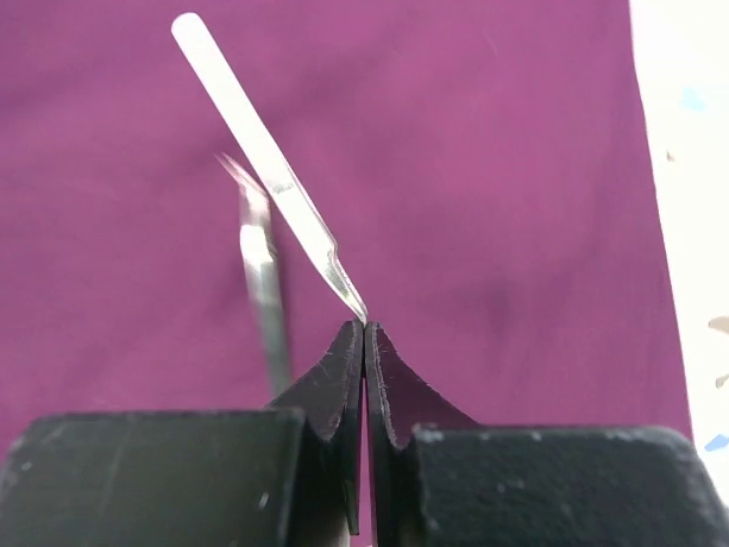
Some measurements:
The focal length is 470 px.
The cloth at (514, 164) lies at roughly 7.5 inches from the camera.
The distance from the camera to pixel (456, 370) is 8.2 inches.
The slim silver instrument at (258, 140) sits 7.6 inches from the camera.
The camera is separated from pixel (712, 296) by 7.8 inches.
The camera sees pixel (265, 101) at a depth of 7.5 inches.
